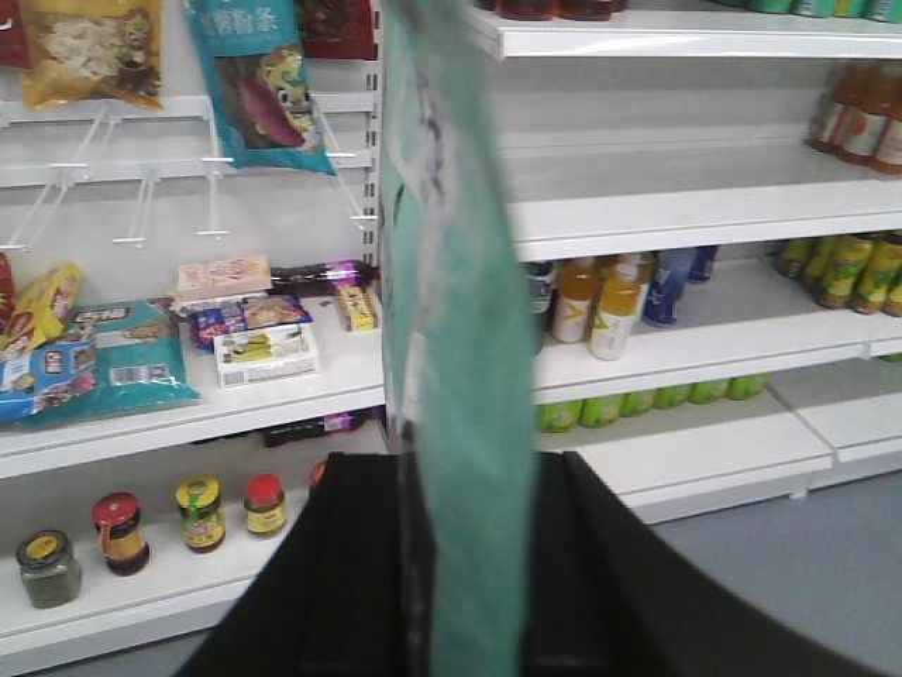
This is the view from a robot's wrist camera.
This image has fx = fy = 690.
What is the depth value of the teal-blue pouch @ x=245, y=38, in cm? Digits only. 95.8
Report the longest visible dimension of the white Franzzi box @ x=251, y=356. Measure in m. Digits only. 0.152
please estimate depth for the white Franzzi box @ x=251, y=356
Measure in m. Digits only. 1.078
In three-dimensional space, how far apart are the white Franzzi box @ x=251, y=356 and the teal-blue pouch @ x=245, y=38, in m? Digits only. 0.459
